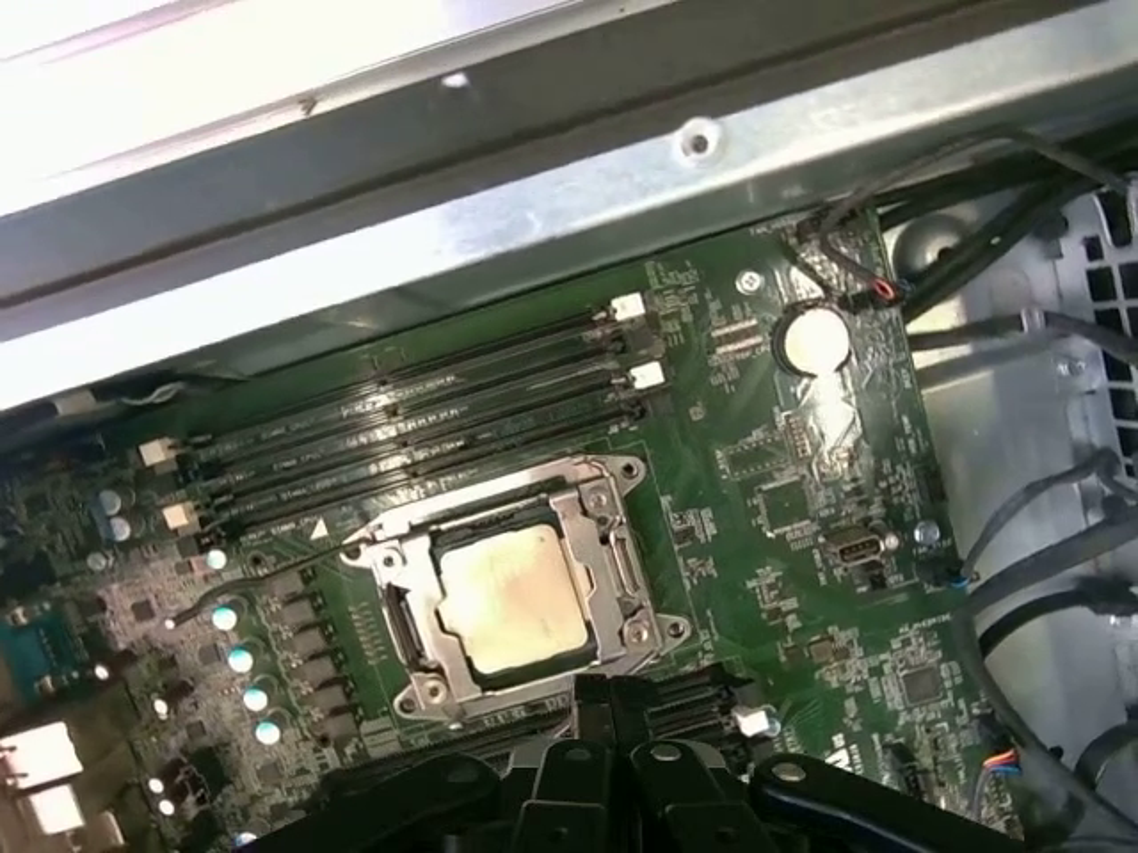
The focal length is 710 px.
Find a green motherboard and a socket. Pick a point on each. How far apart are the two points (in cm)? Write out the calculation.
Green motherboard: at (801, 480), depth ≈ 23.1 cm
Socket: at (516, 606), depth ≈ 22.8 cm
Offset across the image ≈ 10.2 cm
Depth offset = 23.1 - 22.8 = 0.3 cm
Distance = √(offset across the image² + depth offset²) = √(10.2² + 0.3²) = 10.2 cm
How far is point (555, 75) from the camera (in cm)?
7.1
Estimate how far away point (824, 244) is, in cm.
21.5
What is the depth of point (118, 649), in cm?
23.9
